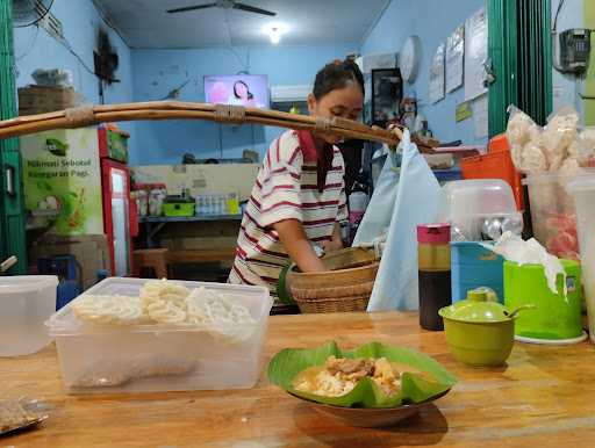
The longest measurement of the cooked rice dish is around 0.147 metres.
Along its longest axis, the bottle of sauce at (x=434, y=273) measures 0.163 metres.
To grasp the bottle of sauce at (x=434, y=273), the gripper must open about 0.049 metres.
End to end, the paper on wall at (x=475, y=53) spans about 0.344 metres.
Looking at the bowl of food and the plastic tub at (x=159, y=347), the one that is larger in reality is the plastic tub.
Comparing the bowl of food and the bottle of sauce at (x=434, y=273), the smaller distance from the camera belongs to the bowl of food.
